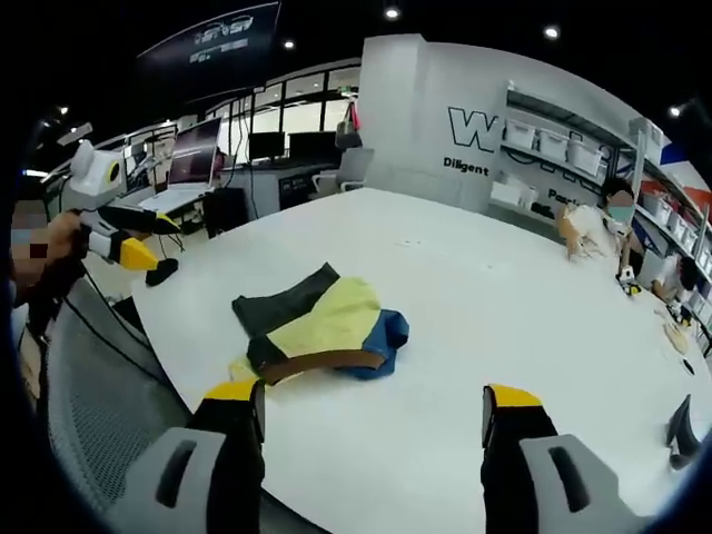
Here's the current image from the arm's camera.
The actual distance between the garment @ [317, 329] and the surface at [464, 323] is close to 0.24m.
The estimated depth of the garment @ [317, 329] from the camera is 0.24m.
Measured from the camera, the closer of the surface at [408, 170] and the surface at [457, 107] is the surface at [408, 170].
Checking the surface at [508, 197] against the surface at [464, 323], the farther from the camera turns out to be the surface at [508, 197].
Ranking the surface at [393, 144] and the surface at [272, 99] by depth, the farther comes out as the surface at [272, 99].
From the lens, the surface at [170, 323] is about 0.28m away.
